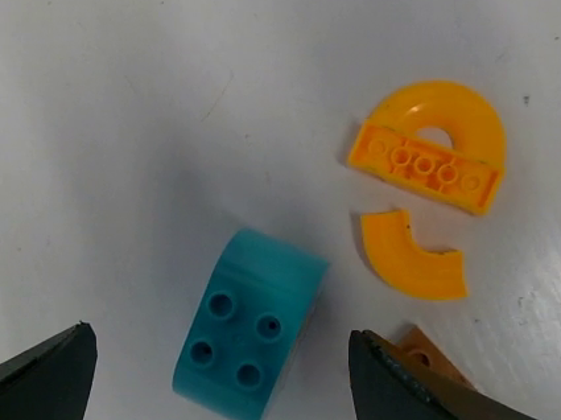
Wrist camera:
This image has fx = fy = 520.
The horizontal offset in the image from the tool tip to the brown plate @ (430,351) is 7 centimeters to the right.
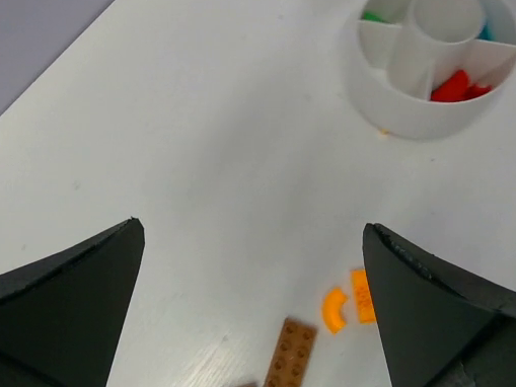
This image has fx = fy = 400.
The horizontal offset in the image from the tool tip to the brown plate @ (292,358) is 3 centimeters to the right.
